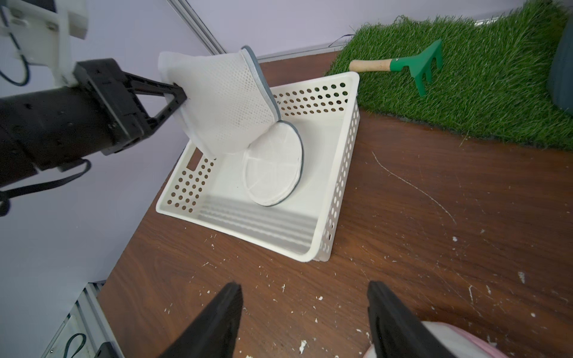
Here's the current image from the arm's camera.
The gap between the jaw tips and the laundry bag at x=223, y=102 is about 289 mm.
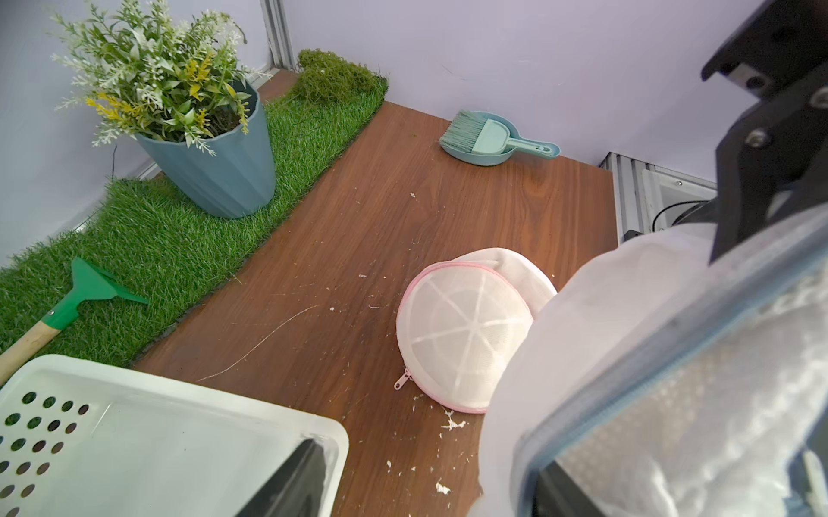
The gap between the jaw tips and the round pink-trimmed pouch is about 221 mm.
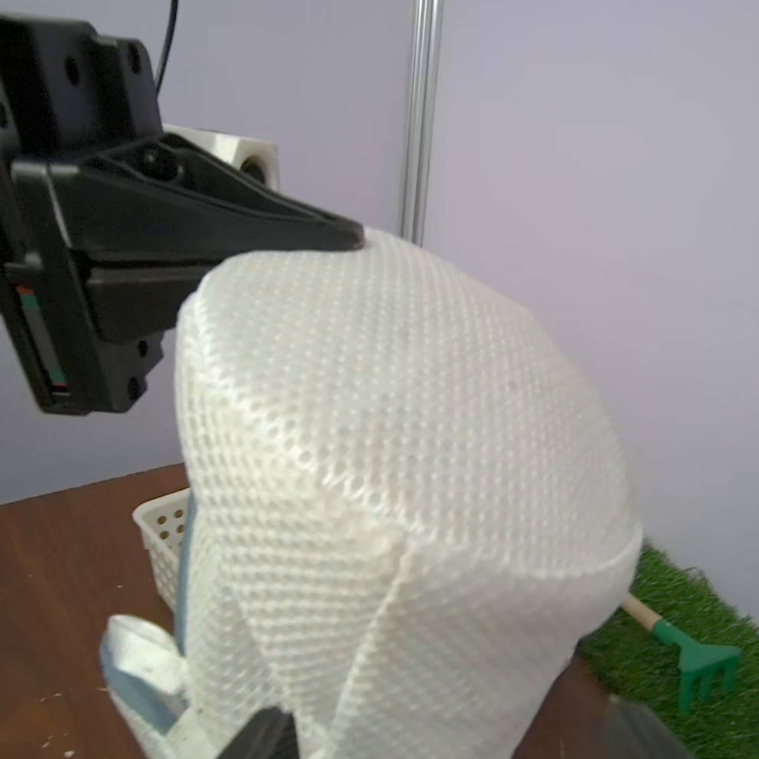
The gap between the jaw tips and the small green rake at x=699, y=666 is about 426 mm.
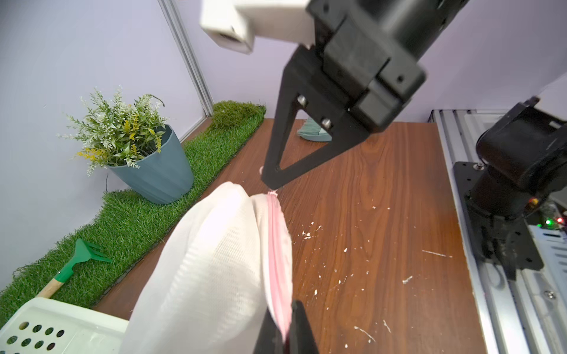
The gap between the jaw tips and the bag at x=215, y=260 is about 39 mm.
